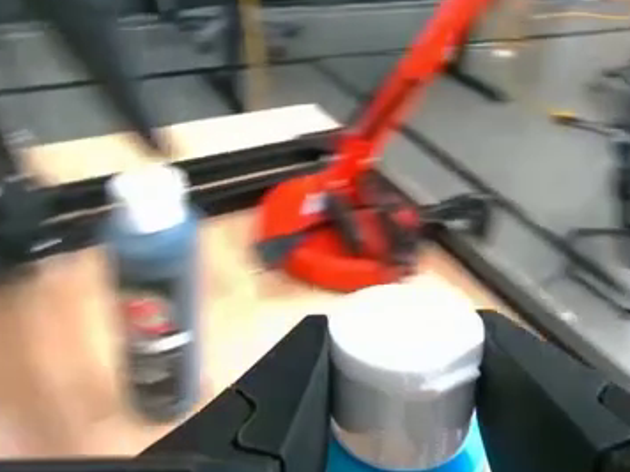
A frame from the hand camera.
Which is farther away in this picture, the white cap at column 149, row 198 or point column 570, row 140? -> Point column 570, row 140
What's nearer the camera in this picture, point column 390, row 299 or point column 29, row 198? -> Point column 390, row 299
Is point column 354, row 9 located more distant from the camera compared to point column 211, row 20? -> Yes
What's the range from the camera to point column 469, row 266? -> 0.51 m
How far off is point column 204, row 0 from whoever took this picture? -> 3.32 m
Next, the distance between the white cap at column 149, row 198 and point column 469, row 266. -> 0.32 m
